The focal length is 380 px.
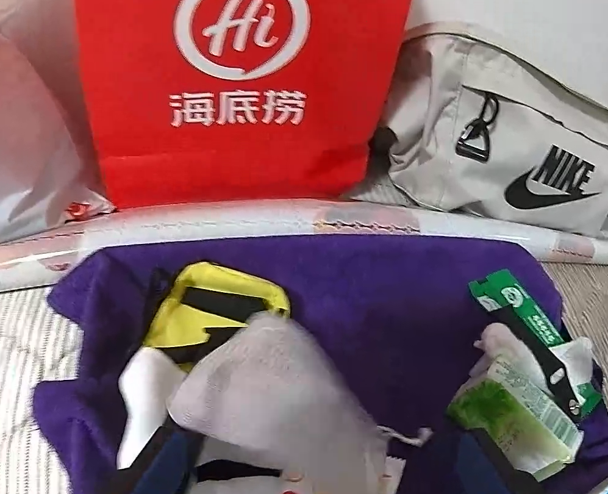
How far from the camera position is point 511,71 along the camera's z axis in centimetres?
27.2

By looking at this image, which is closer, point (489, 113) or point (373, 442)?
point (373, 442)

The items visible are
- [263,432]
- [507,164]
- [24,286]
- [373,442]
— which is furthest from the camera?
[507,164]

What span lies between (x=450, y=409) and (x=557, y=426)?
6.9 cm

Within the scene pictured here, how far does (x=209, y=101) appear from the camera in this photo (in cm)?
25.2

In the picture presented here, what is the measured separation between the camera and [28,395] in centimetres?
17.8

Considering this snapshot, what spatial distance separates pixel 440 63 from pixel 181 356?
0.969 feet

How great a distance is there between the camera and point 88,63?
8.22 inches

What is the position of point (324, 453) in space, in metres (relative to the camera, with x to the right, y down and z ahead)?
(0.009, 0.095, 0.155)

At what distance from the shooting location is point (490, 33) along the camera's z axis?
260 mm

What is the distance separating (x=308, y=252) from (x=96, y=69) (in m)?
0.203

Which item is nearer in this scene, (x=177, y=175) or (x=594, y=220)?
(x=177, y=175)

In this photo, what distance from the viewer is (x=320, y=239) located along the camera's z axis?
25.3 centimetres

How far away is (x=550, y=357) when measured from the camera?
0.192 metres

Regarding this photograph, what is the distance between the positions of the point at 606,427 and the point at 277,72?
34.0 centimetres

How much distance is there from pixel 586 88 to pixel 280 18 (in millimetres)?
313

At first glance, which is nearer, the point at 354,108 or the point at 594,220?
the point at 354,108

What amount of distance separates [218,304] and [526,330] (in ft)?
0.645

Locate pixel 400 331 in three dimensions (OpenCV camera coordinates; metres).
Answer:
(0.066, 0.057, 0.246)

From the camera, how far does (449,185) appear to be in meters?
0.315

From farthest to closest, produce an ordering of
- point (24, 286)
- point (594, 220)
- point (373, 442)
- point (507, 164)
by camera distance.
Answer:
point (594, 220) → point (507, 164) → point (24, 286) → point (373, 442)

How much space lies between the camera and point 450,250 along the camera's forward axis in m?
0.275

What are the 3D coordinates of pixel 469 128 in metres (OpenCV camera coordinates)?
(0.141, -0.110, 0.296)
